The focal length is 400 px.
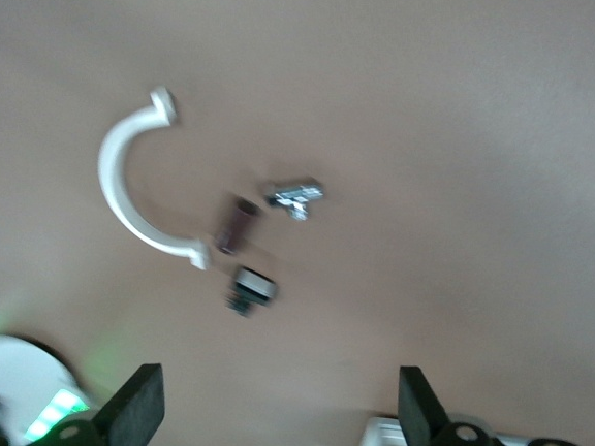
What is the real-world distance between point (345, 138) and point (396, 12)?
12.1cm

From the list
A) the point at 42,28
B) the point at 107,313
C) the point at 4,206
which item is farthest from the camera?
the point at 107,313

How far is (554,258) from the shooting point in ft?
1.474

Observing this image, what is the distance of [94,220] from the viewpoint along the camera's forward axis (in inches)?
19.22

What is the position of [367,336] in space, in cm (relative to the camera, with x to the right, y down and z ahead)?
(9.3, 15.1, 52.7)

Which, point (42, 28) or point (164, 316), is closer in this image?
point (42, 28)

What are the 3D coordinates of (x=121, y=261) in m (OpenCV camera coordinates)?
(-0.224, 0.050, 0.511)

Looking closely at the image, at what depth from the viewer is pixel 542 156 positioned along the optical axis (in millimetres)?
400

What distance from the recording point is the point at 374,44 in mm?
372

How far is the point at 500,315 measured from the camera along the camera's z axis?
491 millimetres

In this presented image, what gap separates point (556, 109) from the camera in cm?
37.9

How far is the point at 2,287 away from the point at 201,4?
1.526 ft

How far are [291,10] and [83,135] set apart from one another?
10.18 inches

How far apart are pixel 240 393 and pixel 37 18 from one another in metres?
0.527

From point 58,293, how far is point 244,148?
1.125 feet

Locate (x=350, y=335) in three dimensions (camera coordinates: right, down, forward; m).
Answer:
(0.071, 0.150, 0.529)

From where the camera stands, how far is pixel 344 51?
0.377 meters

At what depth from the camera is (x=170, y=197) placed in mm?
464

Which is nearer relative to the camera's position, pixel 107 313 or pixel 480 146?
pixel 480 146

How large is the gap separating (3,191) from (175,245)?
0.704 feet

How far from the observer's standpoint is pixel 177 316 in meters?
0.544

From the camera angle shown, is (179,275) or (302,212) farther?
(179,275)

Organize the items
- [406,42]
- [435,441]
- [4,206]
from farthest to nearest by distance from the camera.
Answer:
[4,206] → [406,42] → [435,441]
